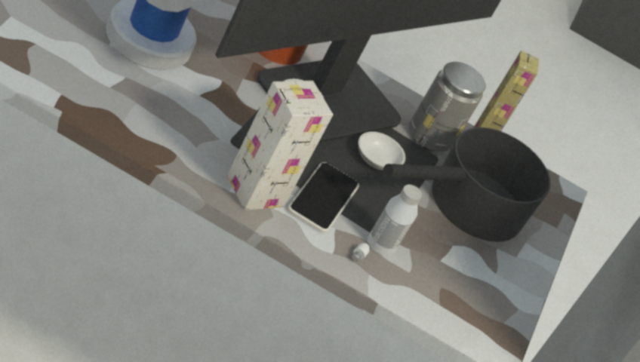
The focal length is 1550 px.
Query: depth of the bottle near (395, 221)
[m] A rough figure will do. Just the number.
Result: 2.3
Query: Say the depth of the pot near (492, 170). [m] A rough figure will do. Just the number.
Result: 2.6
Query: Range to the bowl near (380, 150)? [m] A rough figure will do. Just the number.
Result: 2.5
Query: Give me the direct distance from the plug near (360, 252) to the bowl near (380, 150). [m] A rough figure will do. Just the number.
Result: 0.3
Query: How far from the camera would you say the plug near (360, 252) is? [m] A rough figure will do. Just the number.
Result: 2.3
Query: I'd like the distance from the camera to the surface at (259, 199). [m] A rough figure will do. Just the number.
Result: 2.3
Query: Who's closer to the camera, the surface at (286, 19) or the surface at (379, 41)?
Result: surface at (286, 19)
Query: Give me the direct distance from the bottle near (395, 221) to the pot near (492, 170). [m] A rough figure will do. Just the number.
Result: 0.3
